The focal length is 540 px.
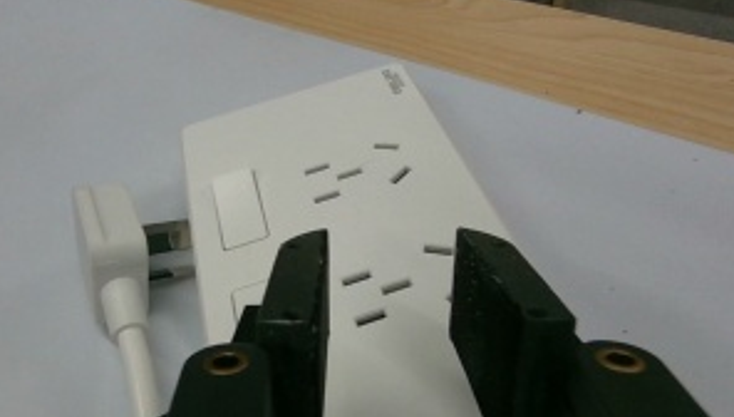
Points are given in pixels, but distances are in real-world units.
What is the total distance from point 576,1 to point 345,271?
1442 mm

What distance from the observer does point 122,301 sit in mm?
148

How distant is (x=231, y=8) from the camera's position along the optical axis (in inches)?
13.38

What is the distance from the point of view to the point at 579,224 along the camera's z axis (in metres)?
0.176

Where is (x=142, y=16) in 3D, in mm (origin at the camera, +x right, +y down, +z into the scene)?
(-127, -108, 304)

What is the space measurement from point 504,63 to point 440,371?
189 mm

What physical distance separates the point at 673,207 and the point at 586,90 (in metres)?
0.091

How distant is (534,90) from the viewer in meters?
0.254

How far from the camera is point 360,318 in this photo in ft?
0.441

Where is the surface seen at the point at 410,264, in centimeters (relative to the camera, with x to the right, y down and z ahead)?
(1.1, 1.5, 14.3)

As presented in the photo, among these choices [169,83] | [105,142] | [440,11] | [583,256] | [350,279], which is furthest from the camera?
[440,11]

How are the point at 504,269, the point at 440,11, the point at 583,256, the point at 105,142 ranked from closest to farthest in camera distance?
the point at 504,269 → the point at 583,256 → the point at 105,142 → the point at 440,11

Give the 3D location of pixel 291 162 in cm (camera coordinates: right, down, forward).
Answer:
(-2.5, -1.5, 17.4)

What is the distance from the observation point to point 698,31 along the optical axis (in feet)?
4.084

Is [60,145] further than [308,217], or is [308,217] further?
[60,145]

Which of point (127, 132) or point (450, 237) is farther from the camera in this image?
point (127, 132)

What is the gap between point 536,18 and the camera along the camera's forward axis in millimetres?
290

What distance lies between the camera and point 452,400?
11.8 centimetres

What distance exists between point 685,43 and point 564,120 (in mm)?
104

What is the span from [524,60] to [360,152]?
0.135m

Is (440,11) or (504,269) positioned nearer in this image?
(504,269)

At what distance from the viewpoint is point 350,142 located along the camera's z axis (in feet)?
0.580

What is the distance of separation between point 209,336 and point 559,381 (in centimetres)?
9.2
